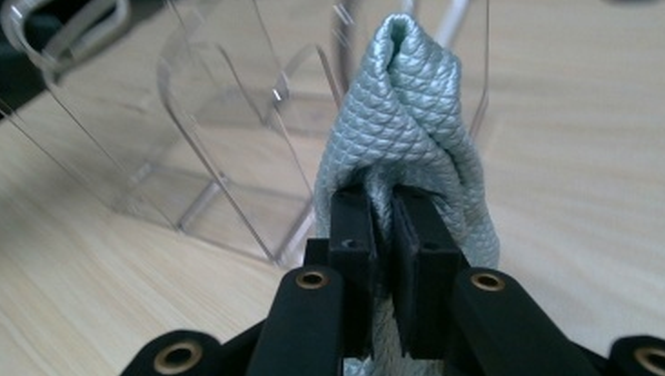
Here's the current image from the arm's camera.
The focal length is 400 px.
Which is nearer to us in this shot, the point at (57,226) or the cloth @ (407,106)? the cloth @ (407,106)
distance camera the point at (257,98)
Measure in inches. 13 inches
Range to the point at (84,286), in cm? 25 centimetres
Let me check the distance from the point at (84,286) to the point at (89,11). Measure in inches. 7 inches
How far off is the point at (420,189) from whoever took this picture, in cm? 10 centimetres
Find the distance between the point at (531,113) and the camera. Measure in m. 0.24 metres
